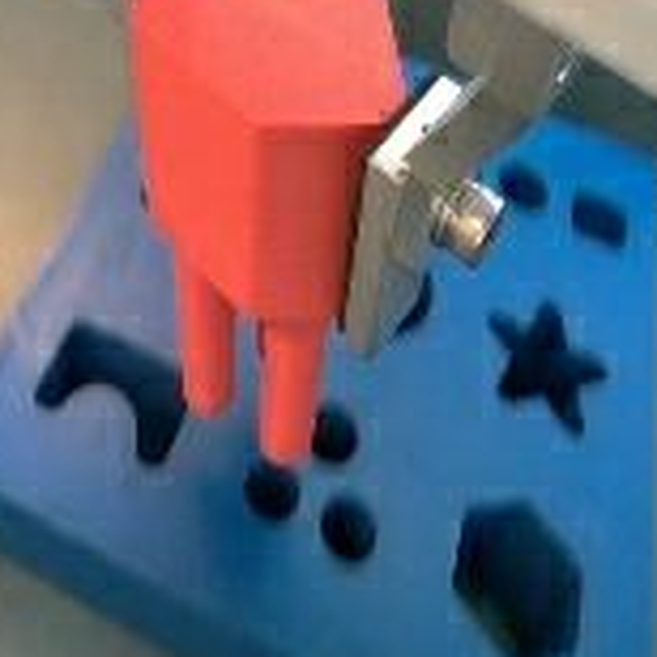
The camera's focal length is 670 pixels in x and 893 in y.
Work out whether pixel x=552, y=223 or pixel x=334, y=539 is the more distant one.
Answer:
pixel x=552, y=223
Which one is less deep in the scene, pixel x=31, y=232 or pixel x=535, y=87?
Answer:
pixel x=535, y=87
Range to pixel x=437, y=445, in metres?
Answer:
0.239
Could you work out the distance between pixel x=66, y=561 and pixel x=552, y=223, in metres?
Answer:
0.224
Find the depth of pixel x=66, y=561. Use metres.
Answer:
0.215
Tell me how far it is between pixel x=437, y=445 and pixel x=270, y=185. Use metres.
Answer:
0.139
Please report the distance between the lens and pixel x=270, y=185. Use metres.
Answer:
0.118
